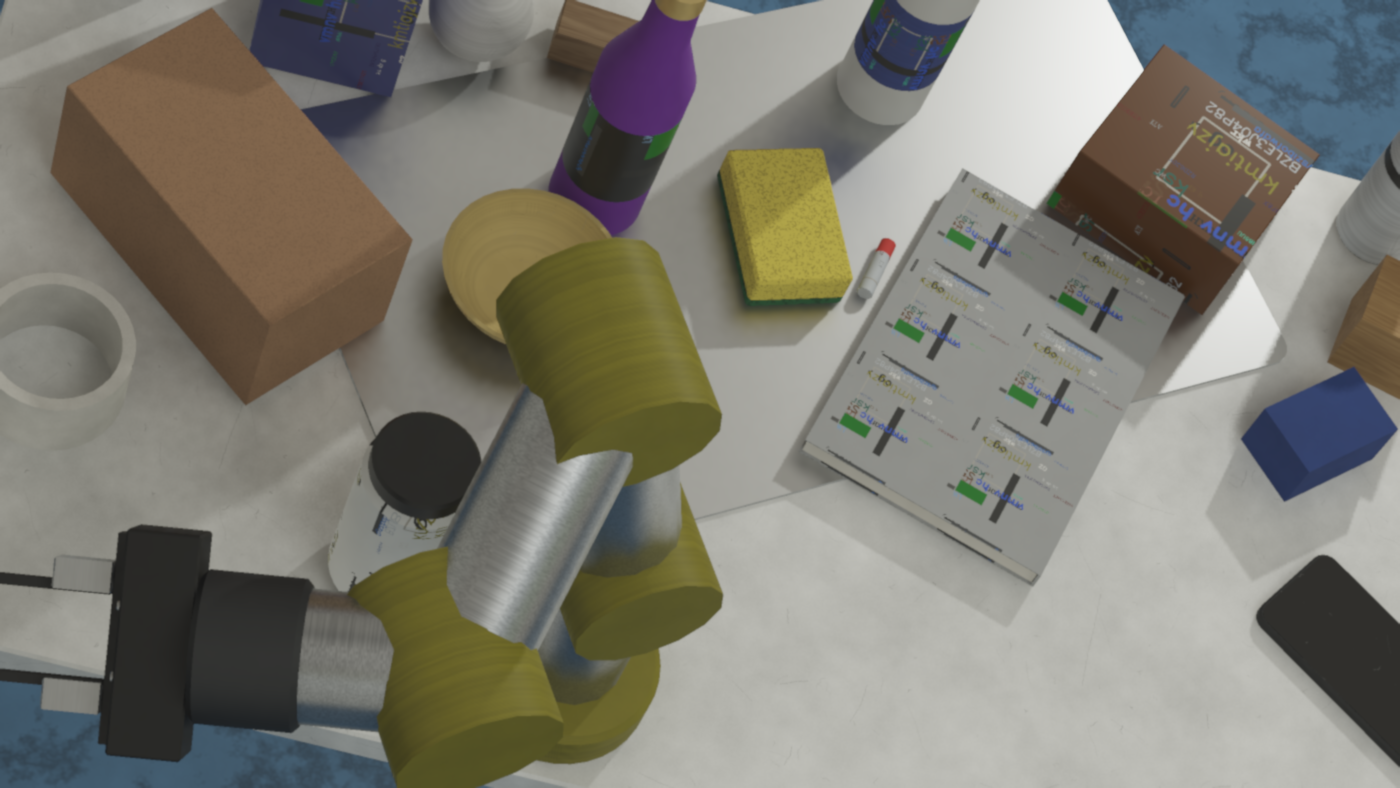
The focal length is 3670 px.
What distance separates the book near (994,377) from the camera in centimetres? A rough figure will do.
229 centimeters
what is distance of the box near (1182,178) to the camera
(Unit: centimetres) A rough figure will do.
234 centimeters
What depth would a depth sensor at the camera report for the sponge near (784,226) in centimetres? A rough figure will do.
229 centimeters
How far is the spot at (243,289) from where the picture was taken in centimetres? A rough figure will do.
209 centimeters
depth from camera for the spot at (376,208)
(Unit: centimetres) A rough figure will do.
214 centimeters
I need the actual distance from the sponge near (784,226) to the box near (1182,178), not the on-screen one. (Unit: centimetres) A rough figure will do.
26 centimeters
